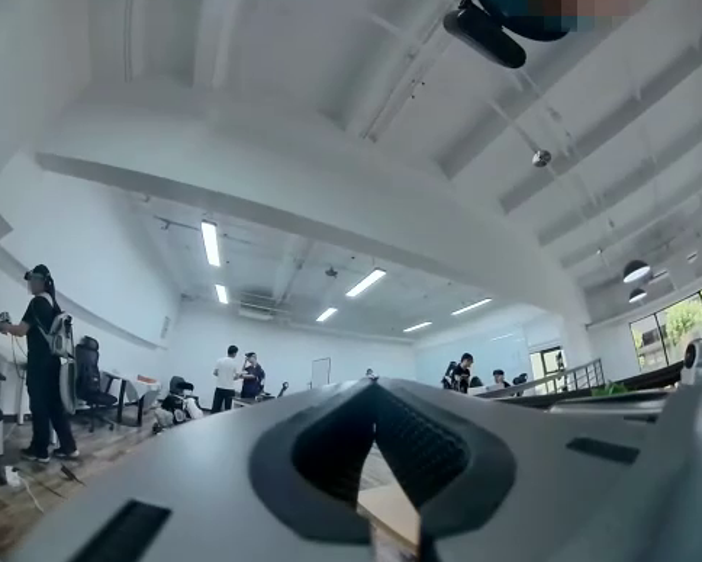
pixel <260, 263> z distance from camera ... 14.9 ft.
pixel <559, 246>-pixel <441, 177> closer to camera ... Pixel <441, 177>.
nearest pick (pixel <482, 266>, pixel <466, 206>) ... Pixel <482, 266>.
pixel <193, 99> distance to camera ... 4.4 ft.
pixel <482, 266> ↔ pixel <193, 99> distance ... 11.0 ft.
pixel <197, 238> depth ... 11.9 ft.
